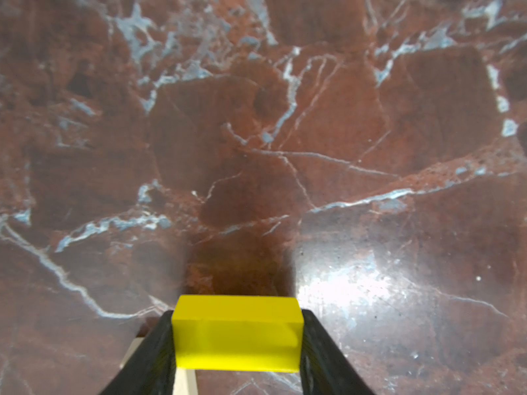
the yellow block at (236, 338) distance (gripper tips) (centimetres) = 1.1
